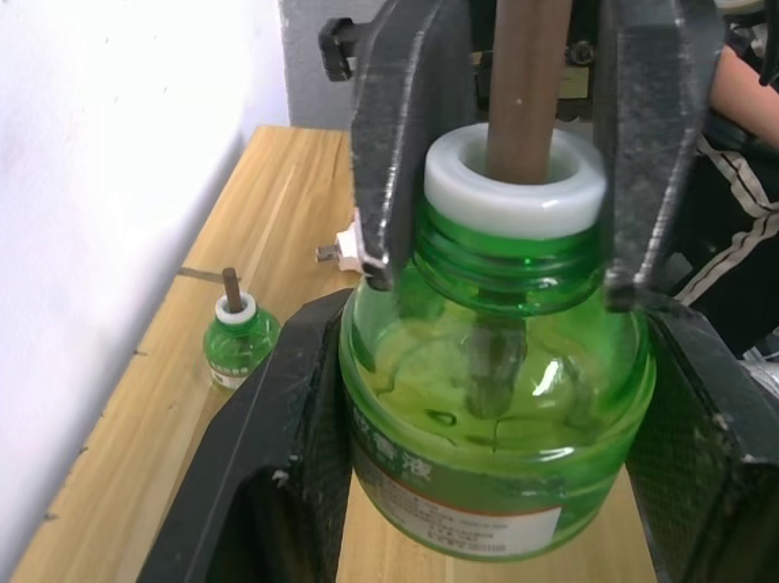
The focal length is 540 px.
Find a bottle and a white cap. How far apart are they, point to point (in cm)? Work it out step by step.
Bottle: pixel (499, 392), depth ≈ 6.7 cm
White cap: pixel (560, 208), depth ≈ 5.8 cm
Offset in the image plane ≈ 2.3 cm
Depth offset = 6.7 − 5.8 = 0.9 cm
Distance = √(offset in the image plane² + depth offset²) = √(2.3² + 0.9²) = 2.5 cm
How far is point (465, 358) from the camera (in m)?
0.065
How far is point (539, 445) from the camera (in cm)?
6.7
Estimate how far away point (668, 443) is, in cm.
6.8
